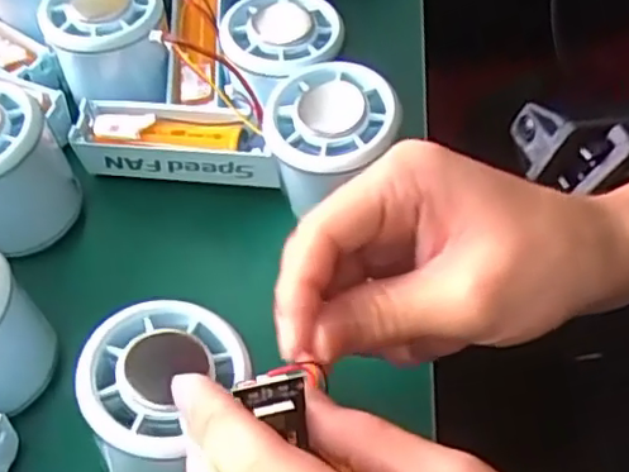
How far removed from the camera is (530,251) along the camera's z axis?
0.248 metres

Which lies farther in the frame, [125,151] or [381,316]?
[125,151]

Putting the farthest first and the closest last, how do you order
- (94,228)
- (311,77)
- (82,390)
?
(94,228), (311,77), (82,390)

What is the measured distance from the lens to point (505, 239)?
249 millimetres

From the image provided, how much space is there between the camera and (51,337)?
0.311 m

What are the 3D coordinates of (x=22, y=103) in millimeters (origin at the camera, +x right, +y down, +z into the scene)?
(-124, -56, 325)

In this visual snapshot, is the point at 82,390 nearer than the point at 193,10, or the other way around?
the point at 82,390

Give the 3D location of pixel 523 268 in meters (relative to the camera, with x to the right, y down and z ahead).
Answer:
(0.068, 0.011, 0.247)

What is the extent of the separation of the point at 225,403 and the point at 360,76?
178 millimetres

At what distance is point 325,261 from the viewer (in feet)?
0.821

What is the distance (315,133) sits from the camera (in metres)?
0.321

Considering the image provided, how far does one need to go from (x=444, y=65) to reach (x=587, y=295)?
0.693m

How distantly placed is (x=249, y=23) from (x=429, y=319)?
0.177 metres

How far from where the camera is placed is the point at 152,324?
0.872ft

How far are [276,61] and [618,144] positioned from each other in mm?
149

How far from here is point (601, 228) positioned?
267mm

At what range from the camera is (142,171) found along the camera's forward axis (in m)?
0.366

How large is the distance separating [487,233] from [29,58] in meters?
0.263

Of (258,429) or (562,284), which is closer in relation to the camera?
(258,429)

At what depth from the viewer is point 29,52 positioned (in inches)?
15.49

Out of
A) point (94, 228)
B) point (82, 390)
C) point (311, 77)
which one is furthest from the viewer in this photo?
point (94, 228)

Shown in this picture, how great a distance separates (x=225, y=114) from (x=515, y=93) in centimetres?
71.9

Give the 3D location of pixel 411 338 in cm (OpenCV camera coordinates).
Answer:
(3.3, 3.5, 25.9)
